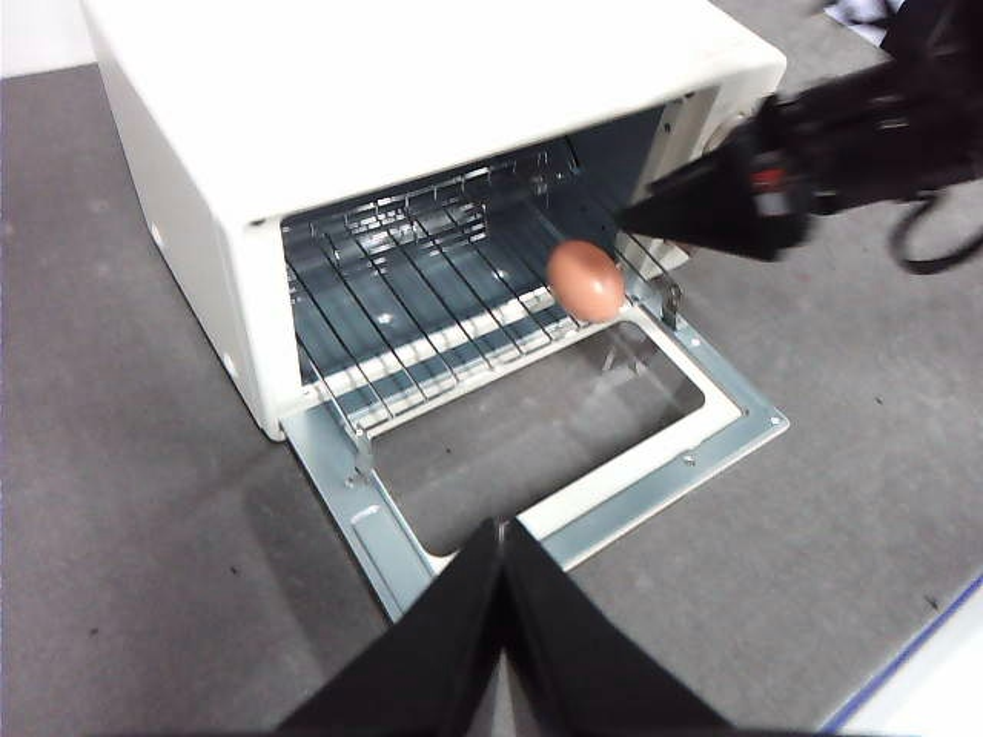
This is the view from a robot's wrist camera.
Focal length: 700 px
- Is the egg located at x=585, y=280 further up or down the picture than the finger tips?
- up
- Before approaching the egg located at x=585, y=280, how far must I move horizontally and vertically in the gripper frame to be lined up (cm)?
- 5.3cm right; 3.4cm down
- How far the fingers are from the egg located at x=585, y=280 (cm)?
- 34.9cm
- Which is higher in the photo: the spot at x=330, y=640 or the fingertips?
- the fingertips
